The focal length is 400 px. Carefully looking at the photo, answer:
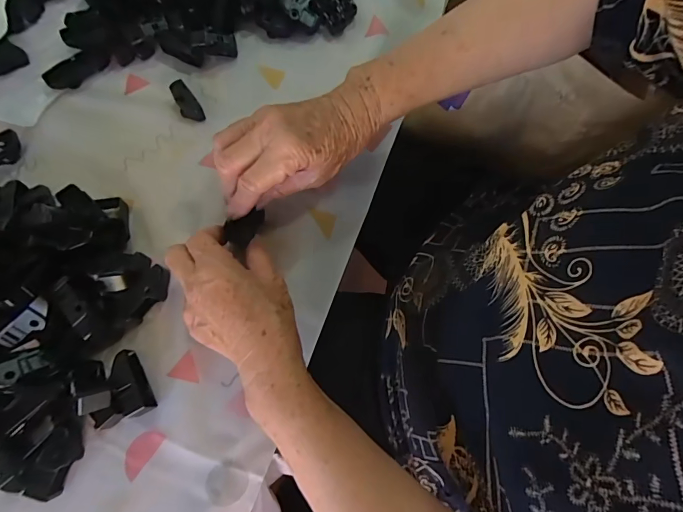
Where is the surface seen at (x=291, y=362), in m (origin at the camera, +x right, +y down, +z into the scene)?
(-0.034, 0.072, 0.270)

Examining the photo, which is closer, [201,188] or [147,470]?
[147,470]

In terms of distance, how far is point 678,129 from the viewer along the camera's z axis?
245mm

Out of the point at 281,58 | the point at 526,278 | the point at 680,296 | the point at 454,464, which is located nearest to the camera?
the point at 680,296

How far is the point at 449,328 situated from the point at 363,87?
19.9 cm

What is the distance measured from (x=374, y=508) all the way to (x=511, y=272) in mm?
172

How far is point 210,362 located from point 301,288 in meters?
0.097

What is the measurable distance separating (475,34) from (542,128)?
0.577 feet

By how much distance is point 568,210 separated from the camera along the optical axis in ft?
0.848

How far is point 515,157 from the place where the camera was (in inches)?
18.66

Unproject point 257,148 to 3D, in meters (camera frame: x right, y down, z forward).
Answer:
(-0.063, -0.081, 0.299)

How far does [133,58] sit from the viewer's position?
414 mm

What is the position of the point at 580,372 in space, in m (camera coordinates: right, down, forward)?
(0.131, 0.064, 0.218)

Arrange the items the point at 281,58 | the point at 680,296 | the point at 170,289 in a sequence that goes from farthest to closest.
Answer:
the point at 281,58, the point at 170,289, the point at 680,296

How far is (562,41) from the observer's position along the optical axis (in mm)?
299

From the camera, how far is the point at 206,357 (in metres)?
0.327

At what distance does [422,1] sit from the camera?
0.444m

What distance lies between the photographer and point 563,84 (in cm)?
38.0

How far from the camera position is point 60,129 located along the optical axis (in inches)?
15.20

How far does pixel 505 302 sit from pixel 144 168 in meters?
0.339

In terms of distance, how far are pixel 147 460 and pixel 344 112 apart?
30.6cm

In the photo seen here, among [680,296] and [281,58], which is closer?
[680,296]

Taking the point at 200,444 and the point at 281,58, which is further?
the point at 281,58
